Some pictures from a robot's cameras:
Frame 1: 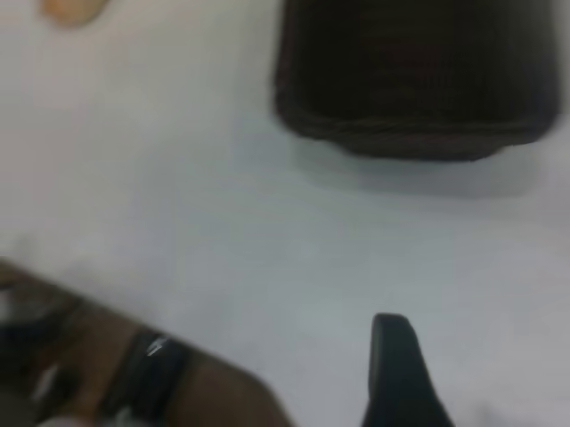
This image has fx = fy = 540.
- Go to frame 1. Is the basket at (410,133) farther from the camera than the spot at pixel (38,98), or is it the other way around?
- the spot at pixel (38,98)
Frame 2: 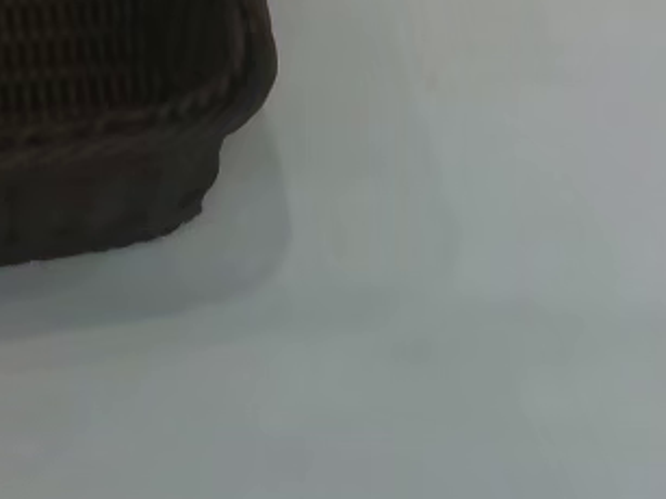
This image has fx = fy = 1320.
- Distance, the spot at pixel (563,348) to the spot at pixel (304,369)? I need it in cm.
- about 10.0 cm
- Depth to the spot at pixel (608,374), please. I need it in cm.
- about 49.8 cm
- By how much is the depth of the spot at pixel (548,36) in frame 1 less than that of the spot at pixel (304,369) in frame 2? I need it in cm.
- 13.3 cm
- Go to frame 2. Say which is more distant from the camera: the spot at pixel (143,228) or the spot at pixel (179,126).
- the spot at pixel (143,228)
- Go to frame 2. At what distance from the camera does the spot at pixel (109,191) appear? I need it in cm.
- about 45.8 cm
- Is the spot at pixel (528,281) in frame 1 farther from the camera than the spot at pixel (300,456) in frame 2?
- no
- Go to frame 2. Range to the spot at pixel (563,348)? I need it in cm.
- about 50.4 cm
